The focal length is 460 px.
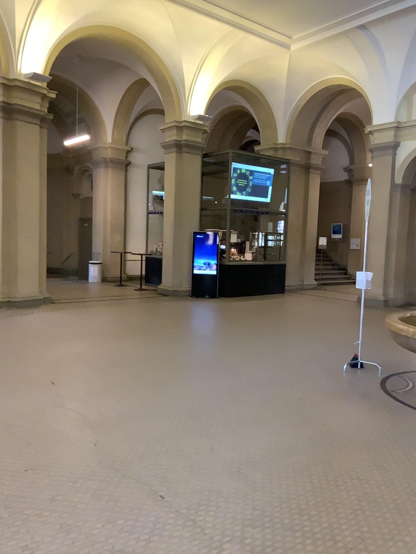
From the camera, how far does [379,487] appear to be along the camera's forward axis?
10.2 ft

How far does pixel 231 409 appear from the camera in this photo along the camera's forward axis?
4398 mm

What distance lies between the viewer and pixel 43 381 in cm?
492

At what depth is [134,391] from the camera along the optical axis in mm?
4738

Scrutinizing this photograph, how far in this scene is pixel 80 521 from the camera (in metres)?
2.60

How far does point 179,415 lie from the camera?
165 inches

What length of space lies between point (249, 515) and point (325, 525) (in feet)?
1.42

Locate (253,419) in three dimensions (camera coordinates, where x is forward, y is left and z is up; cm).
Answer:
(416, -42, -134)

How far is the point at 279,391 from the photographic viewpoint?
4.92 meters

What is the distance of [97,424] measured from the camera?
3.91m

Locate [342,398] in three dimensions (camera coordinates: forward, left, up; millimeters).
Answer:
(4777, -1399, -1318)

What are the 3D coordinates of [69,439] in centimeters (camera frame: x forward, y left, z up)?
(361, 108, -132)

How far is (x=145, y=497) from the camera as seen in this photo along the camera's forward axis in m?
2.85

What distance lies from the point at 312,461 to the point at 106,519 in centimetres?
156
